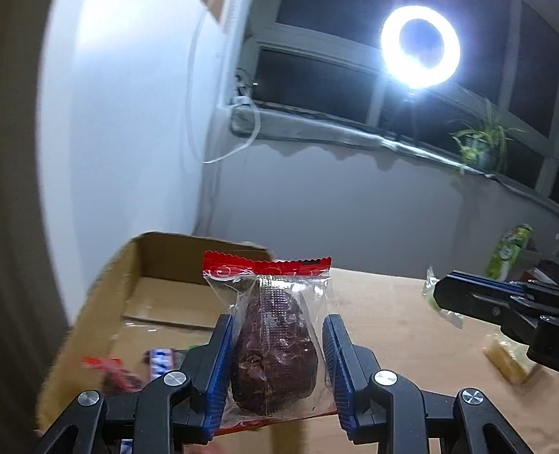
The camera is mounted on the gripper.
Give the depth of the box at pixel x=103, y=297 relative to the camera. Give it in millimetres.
The camera is 227 mm from the box at pixel x=103, y=297.
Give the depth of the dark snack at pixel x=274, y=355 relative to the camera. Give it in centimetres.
Estimated at 8.8 cm.
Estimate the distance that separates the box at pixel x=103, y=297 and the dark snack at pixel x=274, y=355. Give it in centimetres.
21.0 cm or so.
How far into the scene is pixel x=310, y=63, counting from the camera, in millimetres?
Estimated at 1355 mm.
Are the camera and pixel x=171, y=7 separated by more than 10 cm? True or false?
True.
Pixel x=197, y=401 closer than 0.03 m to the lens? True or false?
False.
